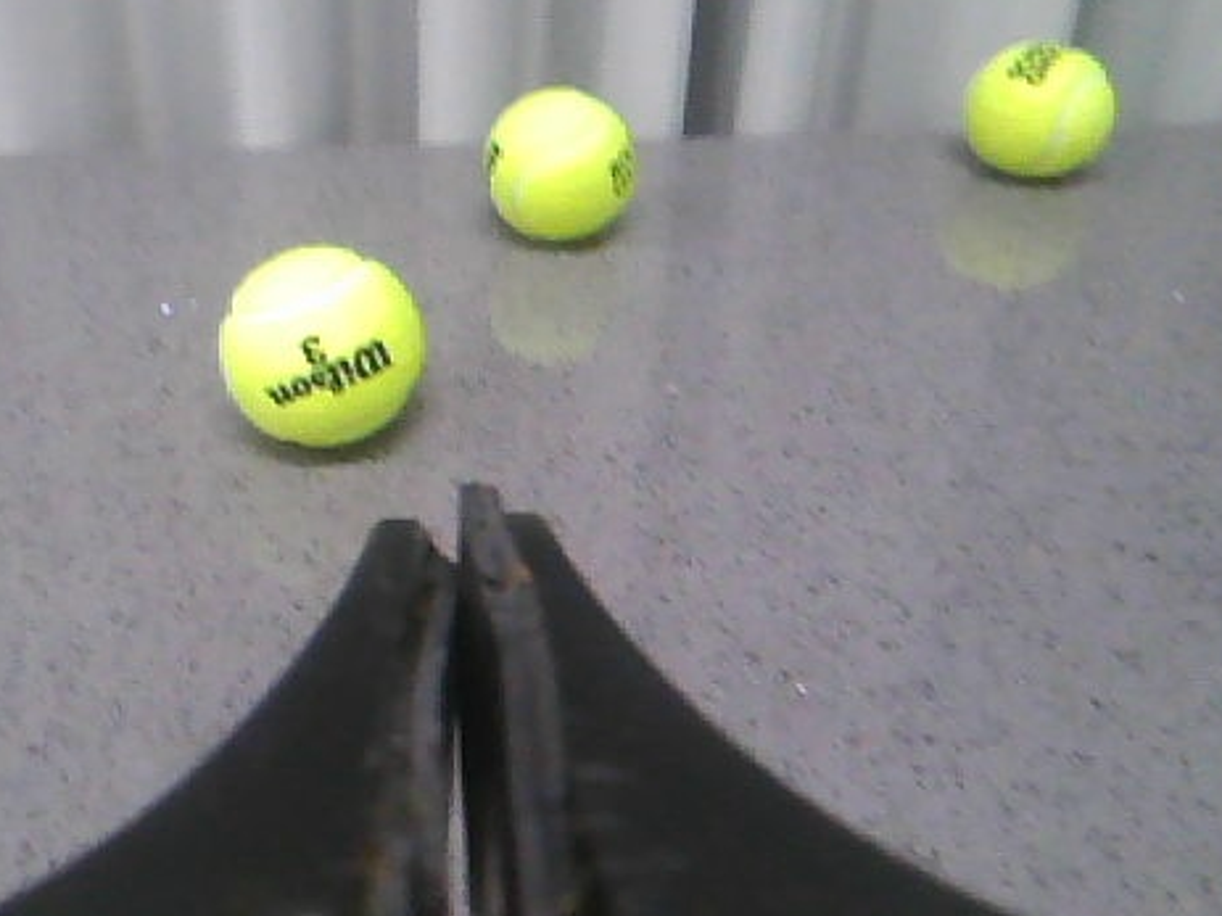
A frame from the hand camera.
Would a 0.03 m slot accommodate the Wilson ball at 323,328 widthwise?
(a) No
(b) Yes
-> a
How far is the Wilson ball at 323,328 from where the picture was taken?
(a) 0.19 m
(b) 0.41 m
(c) 0.28 m
(d) 0.13 m
-> b
